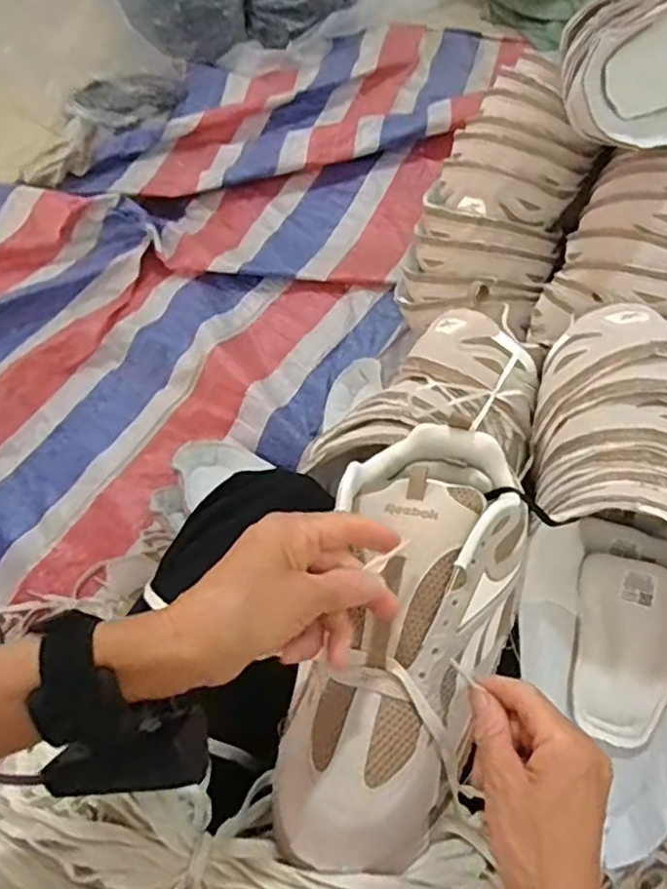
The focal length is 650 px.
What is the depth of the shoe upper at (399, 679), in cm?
39.7
